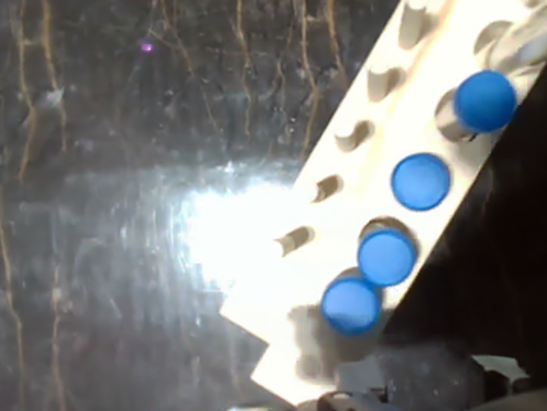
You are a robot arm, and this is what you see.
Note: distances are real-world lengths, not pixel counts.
Question: The spot at pixel <170, 235> from the spot at pixel <281, 78>, distance? No need to be exact. Use a full sentence.
Answer: The vector from the spot at pixel <170, 235> to the spot at pixel <281, 78> has a length of 10 cm.

Question: Let me know whether the spot at pixel <335, 229> is farther from the camera than 50 cm. Yes or no?
Answer: No.

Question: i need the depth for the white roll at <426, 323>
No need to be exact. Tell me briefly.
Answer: There isn't a white roll in this view.

Question: What is the depth value of the rack at <365, 145>? No need to be exact. Use a full sentence.
Answer: Along the camera's viewing axis, the rack at <365, 145> is 33 cm out.

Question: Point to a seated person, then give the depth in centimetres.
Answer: I can't answer that: there isn't a seated person in the photo.

